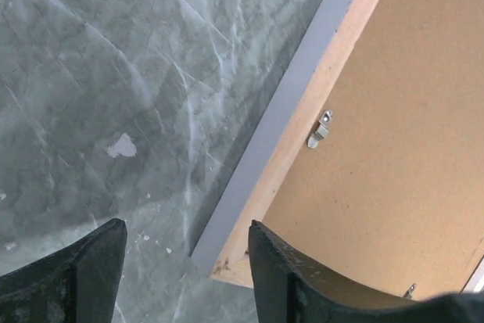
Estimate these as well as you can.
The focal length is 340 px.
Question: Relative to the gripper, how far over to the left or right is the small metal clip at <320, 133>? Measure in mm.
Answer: 71 millimeters right to line up with the small metal clip at <320, 133>.

